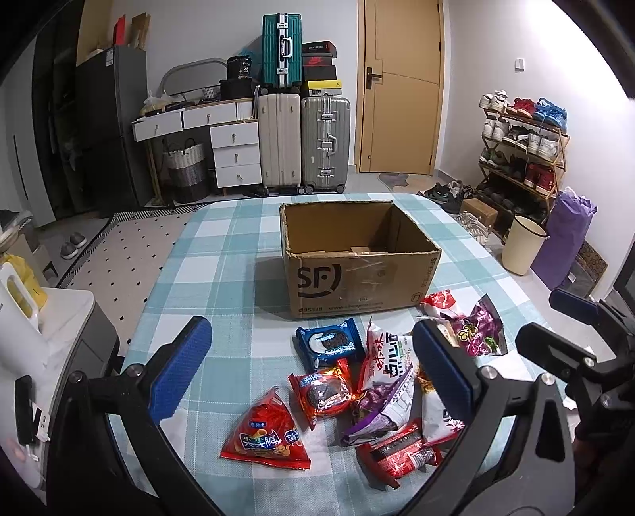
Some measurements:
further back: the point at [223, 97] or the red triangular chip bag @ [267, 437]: point at [223, 97]
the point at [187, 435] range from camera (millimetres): 182
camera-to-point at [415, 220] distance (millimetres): 577
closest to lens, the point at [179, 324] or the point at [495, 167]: point at [179, 324]
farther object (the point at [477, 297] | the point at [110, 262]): point at [110, 262]
